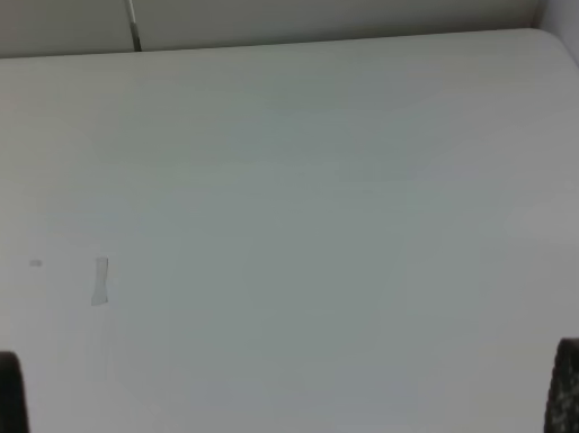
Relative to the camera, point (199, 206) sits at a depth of 52.3 centimetres.
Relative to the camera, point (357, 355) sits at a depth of 43.1 centimetres.
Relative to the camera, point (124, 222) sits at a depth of 51.2 centimetres.
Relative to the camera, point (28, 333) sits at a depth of 43.6 centimetres.
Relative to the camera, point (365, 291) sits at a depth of 46.6 centimetres.
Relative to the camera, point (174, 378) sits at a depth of 41.8 centimetres.
